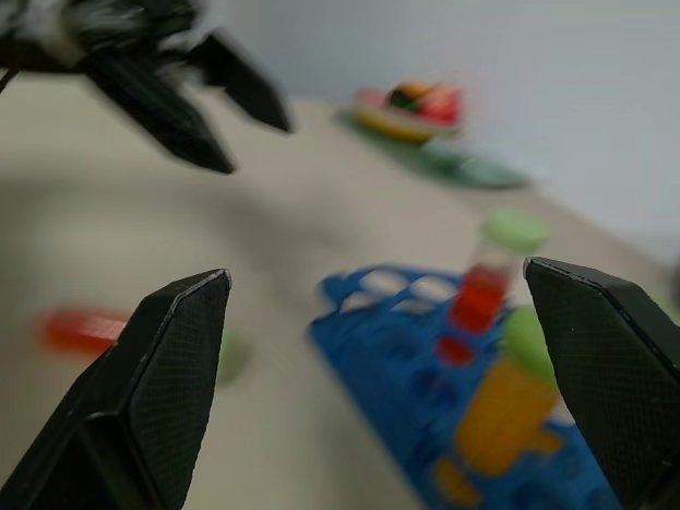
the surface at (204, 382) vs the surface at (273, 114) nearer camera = surface at (204, 382)
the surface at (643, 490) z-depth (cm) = 6
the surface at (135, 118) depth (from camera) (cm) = 19
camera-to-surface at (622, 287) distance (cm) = 7
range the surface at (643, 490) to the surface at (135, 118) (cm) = 21
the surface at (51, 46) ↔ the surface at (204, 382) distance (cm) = 19
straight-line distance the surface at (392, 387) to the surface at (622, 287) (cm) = 16
